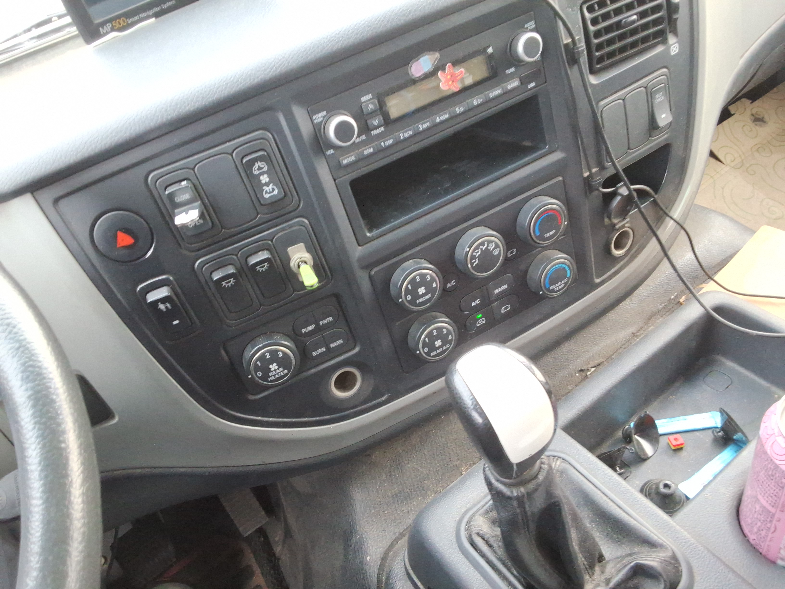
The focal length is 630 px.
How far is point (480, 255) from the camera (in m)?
0.51
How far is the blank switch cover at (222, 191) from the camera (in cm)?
42.7
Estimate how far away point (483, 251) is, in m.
0.51
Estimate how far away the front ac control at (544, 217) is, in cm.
53.4
